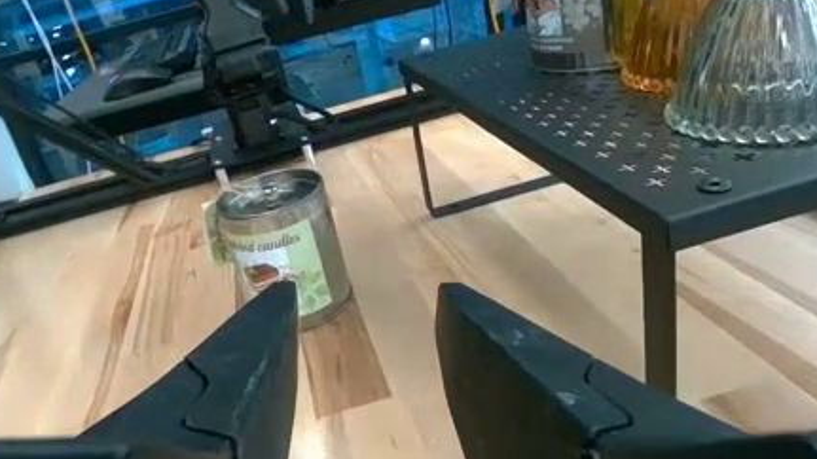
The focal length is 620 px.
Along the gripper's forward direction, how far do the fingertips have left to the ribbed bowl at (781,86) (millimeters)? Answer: 109 mm from the fingertips.
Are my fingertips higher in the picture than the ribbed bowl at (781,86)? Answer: No.
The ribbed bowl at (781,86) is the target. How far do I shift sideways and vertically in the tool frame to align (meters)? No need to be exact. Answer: It's 0.14 m right and 0.02 m up in the gripper's frame.
